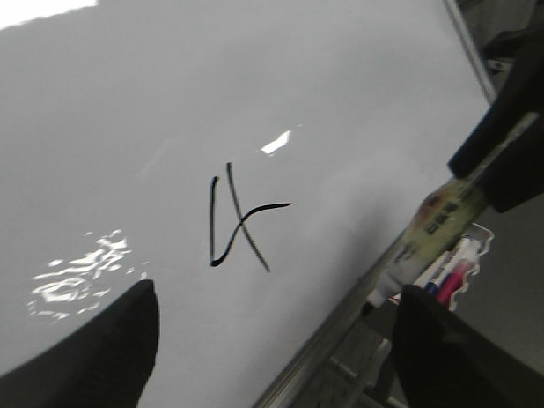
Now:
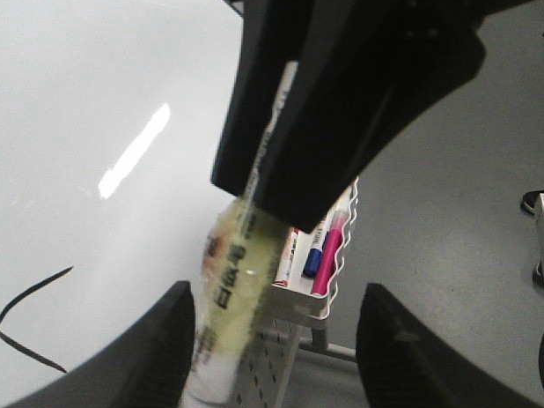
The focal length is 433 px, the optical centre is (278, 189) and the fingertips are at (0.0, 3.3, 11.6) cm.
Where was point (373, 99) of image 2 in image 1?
out of view
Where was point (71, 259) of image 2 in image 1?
[295, 198]
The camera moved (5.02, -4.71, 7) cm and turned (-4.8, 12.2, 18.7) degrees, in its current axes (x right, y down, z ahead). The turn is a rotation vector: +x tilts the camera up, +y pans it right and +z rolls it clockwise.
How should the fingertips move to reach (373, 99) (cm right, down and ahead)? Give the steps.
Match in image 1: out of view, so can't triangulate
Estimated depth ≈ 12.0 cm
Right of the camera = (x − centre x) × depth / focal length = (373 − 278) × 12.0 / 433 = 2.6 cm
Down from the camera = (y − centre y) × depth / focal length = (99 − 189) × 12.0 / 433 = -2.5 cm
Offset = (right, down, depth) − fingertips = (2.6, -2.5, 12.0) − (0.0, 3.3, 11.6) = (2.6, -5.8, 0.4) cm
Between the fingers? no
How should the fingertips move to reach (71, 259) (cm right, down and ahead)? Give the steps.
Match in image 1: (295, 198)
Lens distortion: small
Corrected for the turn = (295, 198) rotated by (4.8, -12.2, -18.7) degrees = (200, 171)
Shift in x = 200 − 71 = 129 px
Pixels from centre = 200 − 278 = -78 px
Depth = (focal length × move right − pixels from centre × move ahead) / shift = (433 × 5.02 − (-78) × 7) / 129 = (2173.66 − (-546)) / 129 = 2719.66 / 129 = 21.1 cm
Right of the camera ≈ -9.9 cm
Down from the camera ≈ 3.4 cm
Offset = (right, down, depth) − fingertips = (-9.9, 3.4, 21.1) − (0.0, 3.3, 11.6) = (-9.9, 0.1, 9.5) cm
Between the fingers? no
